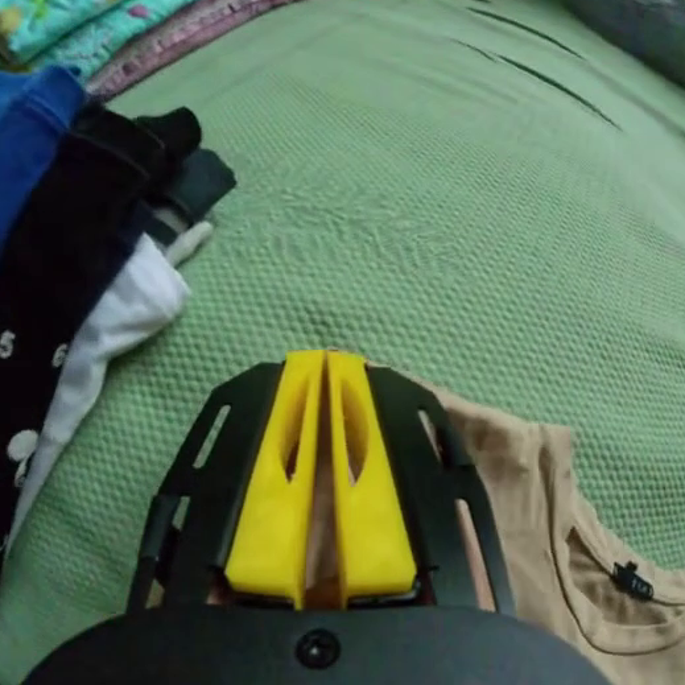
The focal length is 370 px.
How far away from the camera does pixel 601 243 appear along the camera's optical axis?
0.28 metres

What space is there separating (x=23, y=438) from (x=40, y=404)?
22 mm

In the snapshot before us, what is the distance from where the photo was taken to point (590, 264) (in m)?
0.27

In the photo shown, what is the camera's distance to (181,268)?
0.805ft

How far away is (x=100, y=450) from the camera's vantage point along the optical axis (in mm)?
195

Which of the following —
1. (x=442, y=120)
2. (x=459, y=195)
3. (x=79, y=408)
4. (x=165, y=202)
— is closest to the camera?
(x=79, y=408)

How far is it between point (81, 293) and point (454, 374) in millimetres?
210

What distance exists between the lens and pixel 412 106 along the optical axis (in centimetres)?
34.6

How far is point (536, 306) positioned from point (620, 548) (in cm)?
18.0

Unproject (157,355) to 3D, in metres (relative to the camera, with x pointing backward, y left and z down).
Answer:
(-0.219, 0.117, 0.007)

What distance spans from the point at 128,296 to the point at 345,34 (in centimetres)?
49.0

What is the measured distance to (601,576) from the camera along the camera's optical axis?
175mm

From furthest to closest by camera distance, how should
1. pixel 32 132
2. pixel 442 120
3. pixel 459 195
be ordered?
pixel 442 120 → pixel 459 195 → pixel 32 132

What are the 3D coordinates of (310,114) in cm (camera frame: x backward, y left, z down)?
(-33.3, 2.9, -22.7)

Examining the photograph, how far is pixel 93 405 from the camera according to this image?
0.20m

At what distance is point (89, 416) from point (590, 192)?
470 millimetres

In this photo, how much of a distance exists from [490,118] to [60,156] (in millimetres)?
395

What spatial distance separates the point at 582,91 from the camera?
16.43 inches

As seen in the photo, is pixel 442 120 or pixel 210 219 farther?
pixel 442 120

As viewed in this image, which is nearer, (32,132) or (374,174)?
(32,132)

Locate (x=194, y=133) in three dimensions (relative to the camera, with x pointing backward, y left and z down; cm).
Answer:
(-20.6, 9.2, -13.4)

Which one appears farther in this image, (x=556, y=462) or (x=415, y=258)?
(x=415, y=258)

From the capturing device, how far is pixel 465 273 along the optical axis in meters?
0.26
